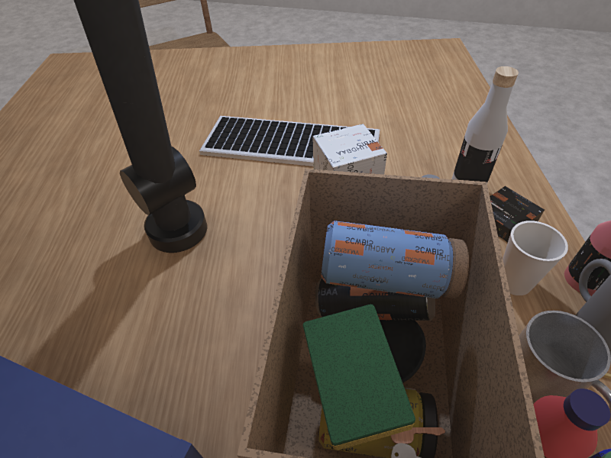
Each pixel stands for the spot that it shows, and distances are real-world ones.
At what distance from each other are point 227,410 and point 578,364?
0.442 meters

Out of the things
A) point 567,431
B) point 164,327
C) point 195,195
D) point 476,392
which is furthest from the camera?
point 195,195

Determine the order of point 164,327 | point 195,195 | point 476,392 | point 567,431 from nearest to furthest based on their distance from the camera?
point 567,431 → point 476,392 → point 164,327 → point 195,195

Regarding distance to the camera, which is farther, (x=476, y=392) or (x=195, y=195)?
(x=195, y=195)

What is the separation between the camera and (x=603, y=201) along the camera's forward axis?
5.753 ft

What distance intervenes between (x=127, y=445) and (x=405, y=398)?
0.730 feet

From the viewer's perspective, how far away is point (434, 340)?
56.0 centimetres

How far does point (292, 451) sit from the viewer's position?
47.3 centimetres

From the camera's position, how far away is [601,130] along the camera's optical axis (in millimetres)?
2093

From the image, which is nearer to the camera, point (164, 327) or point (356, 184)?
point (356, 184)

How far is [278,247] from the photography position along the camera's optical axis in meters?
0.682

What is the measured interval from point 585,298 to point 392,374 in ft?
1.250

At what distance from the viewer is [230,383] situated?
532 millimetres

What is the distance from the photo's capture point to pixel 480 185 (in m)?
0.447

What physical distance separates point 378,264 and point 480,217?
134mm

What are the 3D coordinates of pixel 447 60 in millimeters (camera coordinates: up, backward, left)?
(448, -1098, -377)

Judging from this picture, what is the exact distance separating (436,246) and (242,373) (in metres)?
0.306

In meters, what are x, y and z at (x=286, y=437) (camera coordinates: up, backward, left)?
(-0.244, -0.482, 0.023)

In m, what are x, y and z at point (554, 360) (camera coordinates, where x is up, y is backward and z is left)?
(-0.171, -0.534, -0.322)

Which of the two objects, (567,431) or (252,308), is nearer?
(567,431)

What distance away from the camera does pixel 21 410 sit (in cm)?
33.9

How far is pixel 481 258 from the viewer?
0.425 m

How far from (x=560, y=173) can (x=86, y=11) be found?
2028 millimetres
